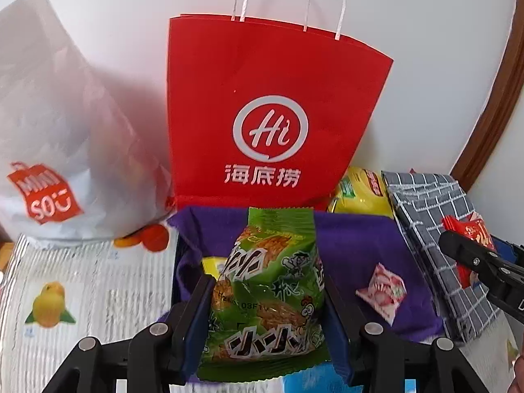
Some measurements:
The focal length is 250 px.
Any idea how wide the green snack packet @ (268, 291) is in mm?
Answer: ~44 mm
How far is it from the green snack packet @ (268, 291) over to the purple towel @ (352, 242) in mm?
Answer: ~313 mm
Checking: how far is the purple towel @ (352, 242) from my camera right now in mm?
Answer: ~374 mm
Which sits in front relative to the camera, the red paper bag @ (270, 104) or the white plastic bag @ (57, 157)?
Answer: the white plastic bag
